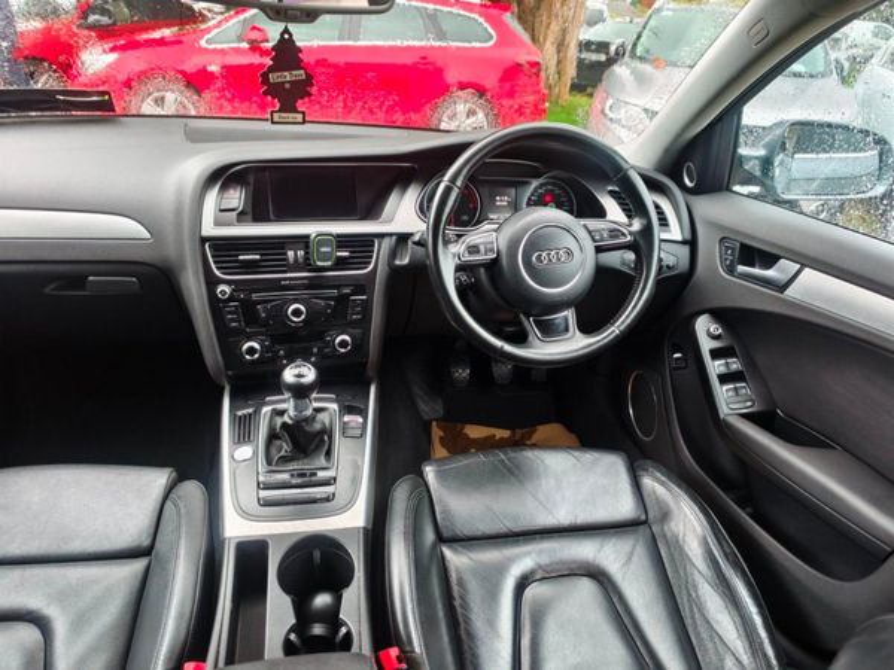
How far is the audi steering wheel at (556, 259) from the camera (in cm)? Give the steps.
Opposite edges: (542, 123), (542, 367)
Actual size: about 38.5 cm
Apparent size = 367 - 123 = 244 px
Focal length: about 590 px
Depth = focal length * actual size / apparent size = 590 * 38.5 / 244 = 93.1 cm
